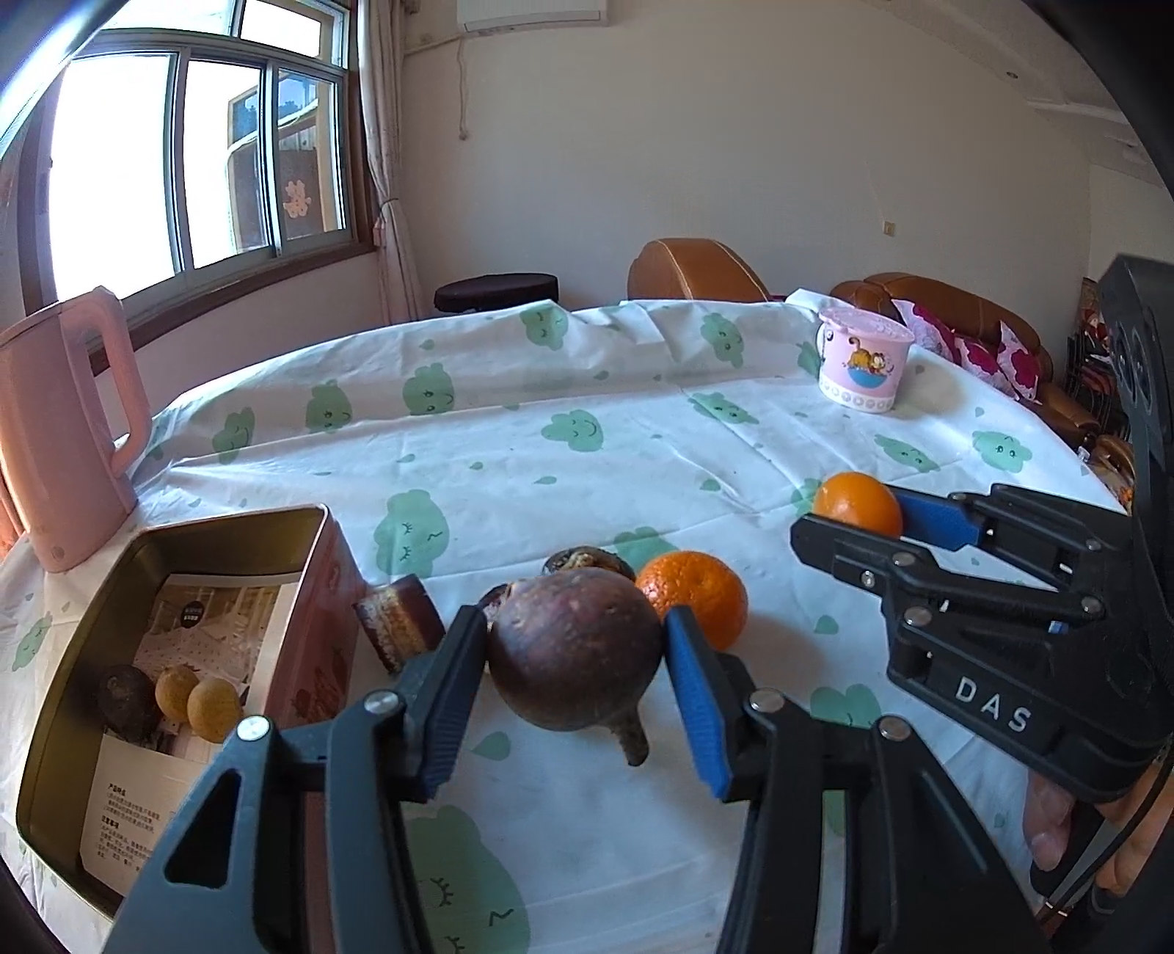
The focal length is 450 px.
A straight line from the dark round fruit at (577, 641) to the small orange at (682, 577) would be 7.0 centimetres long.
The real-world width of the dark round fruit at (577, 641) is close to 4.3 centimetres.
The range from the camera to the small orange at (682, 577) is 15.9 centimetres.
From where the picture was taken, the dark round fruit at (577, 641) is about 10.1 centimetres away.
